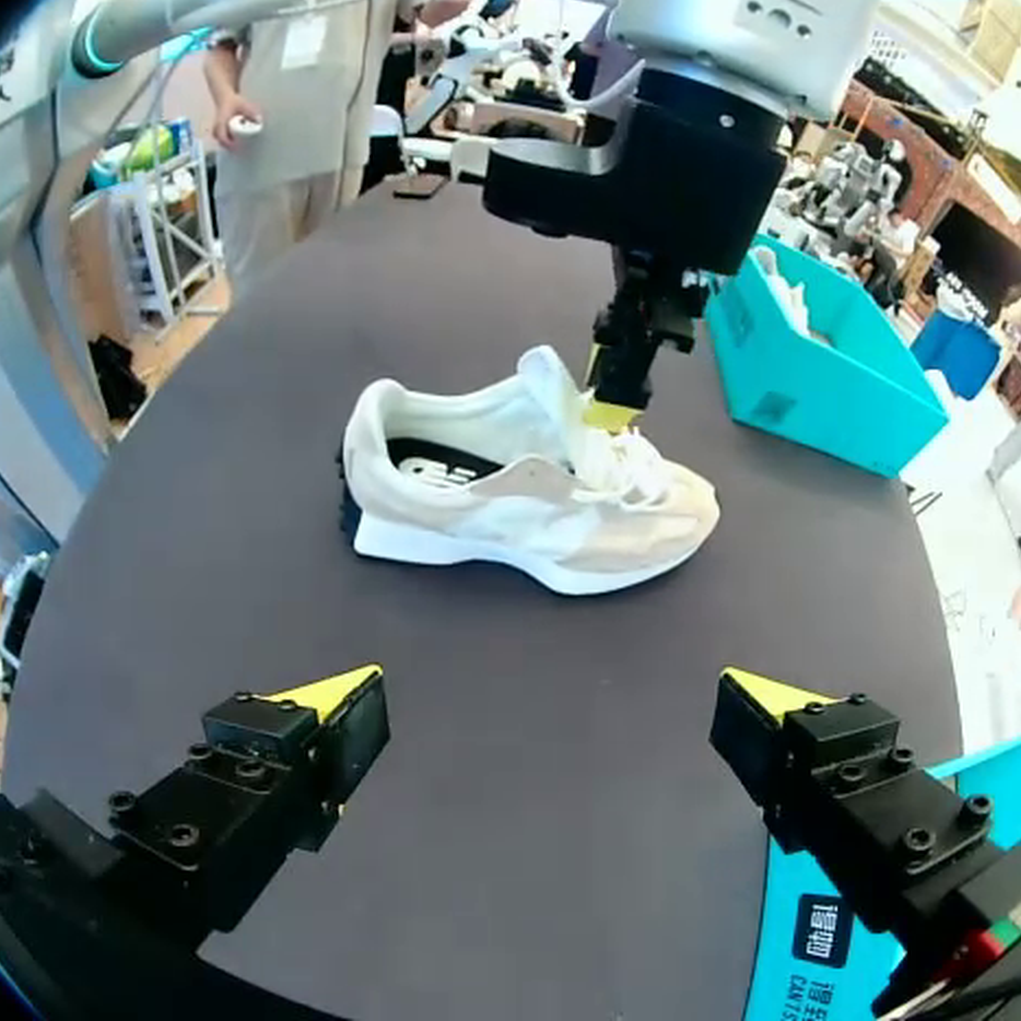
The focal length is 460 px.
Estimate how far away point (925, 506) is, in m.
1.38
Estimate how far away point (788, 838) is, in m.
0.06
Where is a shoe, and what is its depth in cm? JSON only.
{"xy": [482, 490], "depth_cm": 26.3}
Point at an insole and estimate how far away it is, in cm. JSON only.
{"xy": [438, 464], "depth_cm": 32.7}
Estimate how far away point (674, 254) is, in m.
0.16
